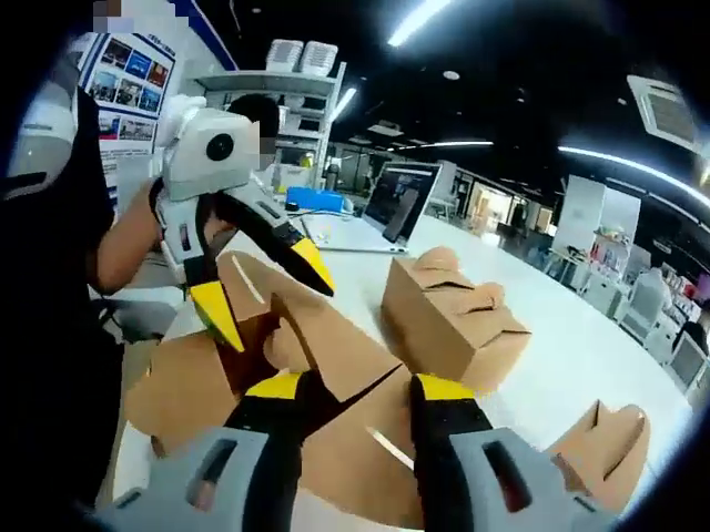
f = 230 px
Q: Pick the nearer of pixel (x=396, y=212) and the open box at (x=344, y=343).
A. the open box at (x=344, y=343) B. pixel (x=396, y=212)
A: A. the open box at (x=344, y=343)
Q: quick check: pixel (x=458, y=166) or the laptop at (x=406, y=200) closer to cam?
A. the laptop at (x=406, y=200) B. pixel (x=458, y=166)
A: A. the laptop at (x=406, y=200)
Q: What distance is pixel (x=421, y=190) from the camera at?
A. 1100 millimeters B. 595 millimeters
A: B. 595 millimeters
